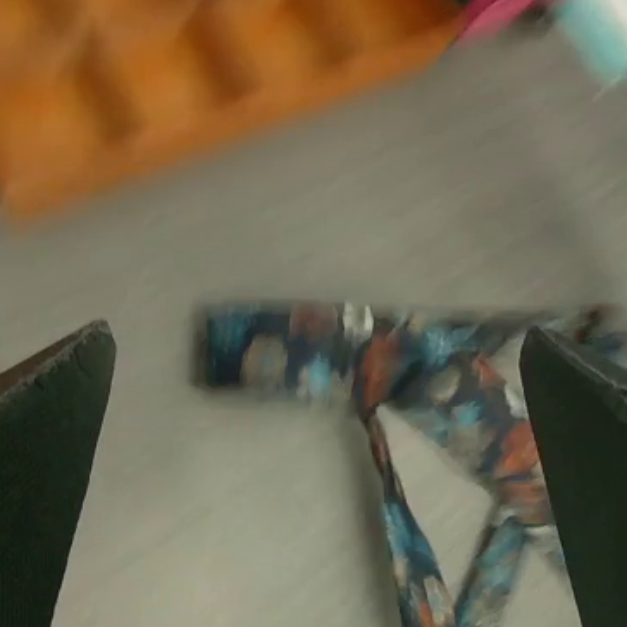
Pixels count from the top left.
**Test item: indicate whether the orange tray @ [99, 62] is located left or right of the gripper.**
left

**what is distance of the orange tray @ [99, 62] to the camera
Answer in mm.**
426

